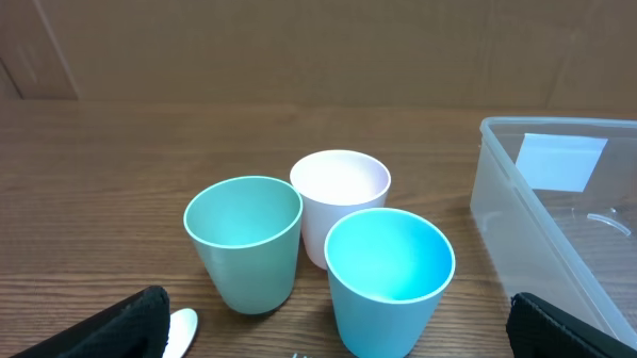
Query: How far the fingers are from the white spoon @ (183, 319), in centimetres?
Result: The gap is 20.3 cm.
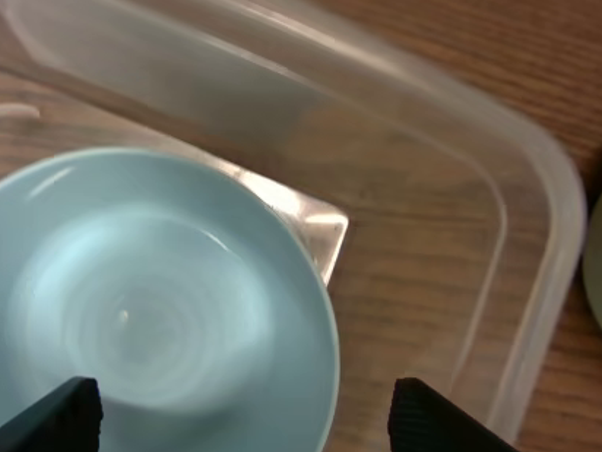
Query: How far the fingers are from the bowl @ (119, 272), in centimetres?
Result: The gap is 8.0 cm.
